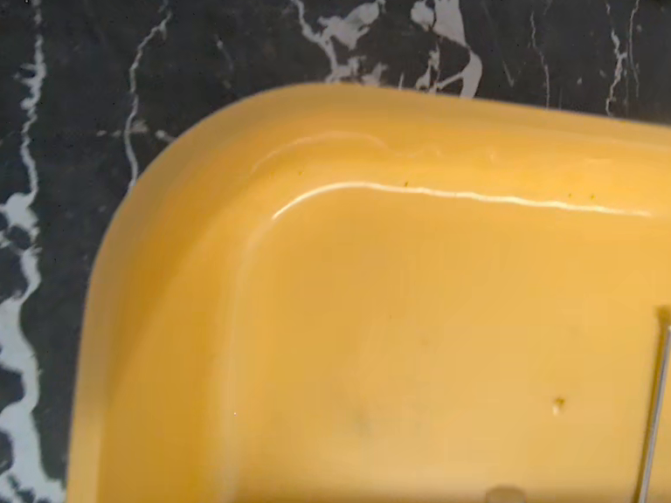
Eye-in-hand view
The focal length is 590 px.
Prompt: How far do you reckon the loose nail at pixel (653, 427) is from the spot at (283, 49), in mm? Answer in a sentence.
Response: The real-world distance between the loose nail at pixel (653, 427) and the spot at (283, 49) is approximately 171 millimetres.

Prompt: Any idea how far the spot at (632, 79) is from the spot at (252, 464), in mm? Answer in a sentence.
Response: The actual distance between the spot at (632, 79) and the spot at (252, 464) is close to 172 millimetres.

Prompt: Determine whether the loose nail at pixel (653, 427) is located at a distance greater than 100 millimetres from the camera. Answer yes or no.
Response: Yes.

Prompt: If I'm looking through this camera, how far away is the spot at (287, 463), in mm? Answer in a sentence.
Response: In this image, the depth of the spot at (287, 463) is roughly 198 millimetres.

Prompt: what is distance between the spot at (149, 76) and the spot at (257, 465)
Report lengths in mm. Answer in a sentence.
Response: In the real scene, the spot at (149, 76) and the spot at (257, 465) are separated by 115 millimetres, point to point.

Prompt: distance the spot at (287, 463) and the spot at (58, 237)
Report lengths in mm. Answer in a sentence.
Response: Between the spot at (287, 463) and the spot at (58, 237), the distance is 92 millimetres.

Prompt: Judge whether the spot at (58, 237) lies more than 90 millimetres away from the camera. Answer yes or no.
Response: Yes.

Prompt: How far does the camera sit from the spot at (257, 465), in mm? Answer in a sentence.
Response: The z-distance from the camera to the spot at (257, 465) is 199 millimetres.

